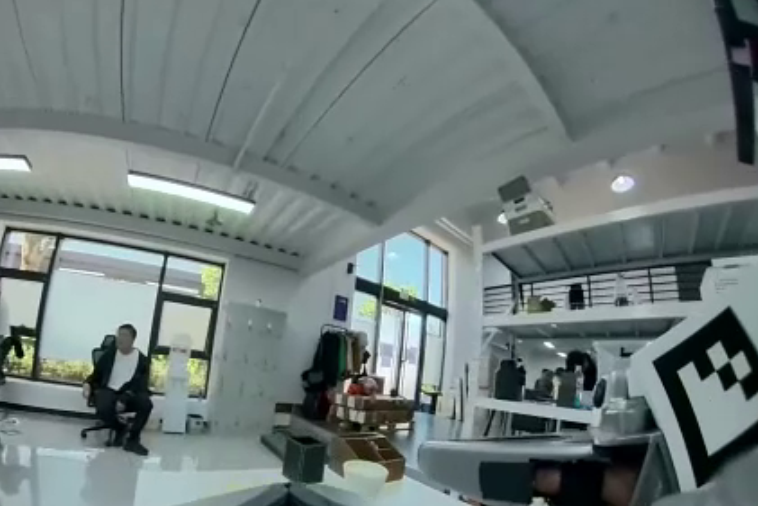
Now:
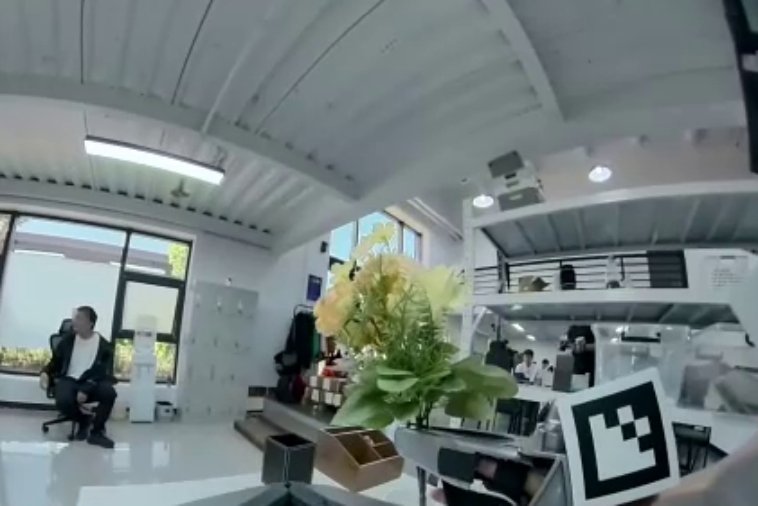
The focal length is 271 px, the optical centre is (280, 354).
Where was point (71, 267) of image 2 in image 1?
[111, 286]
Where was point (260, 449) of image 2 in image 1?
[281, 459]
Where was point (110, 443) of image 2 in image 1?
[144, 451]
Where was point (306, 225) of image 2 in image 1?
[332, 249]
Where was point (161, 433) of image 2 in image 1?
[191, 443]
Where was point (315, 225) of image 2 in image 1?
[341, 249]
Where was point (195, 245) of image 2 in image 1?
[227, 268]
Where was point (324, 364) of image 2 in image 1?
[350, 382]
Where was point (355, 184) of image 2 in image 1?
[376, 210]
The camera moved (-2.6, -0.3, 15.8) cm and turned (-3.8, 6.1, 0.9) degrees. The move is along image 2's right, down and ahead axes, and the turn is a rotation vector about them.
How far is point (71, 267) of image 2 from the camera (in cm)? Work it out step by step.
Same point in image 1: (111, 286)
Lens distortion: too large to triangulate
Estimated depth ≈ 302.6 cm
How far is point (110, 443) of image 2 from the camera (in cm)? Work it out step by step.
Same point in image 1: (144, 451)
Lens distortion: too large to triangulate
Estimated depth ≈ 219.9 cm
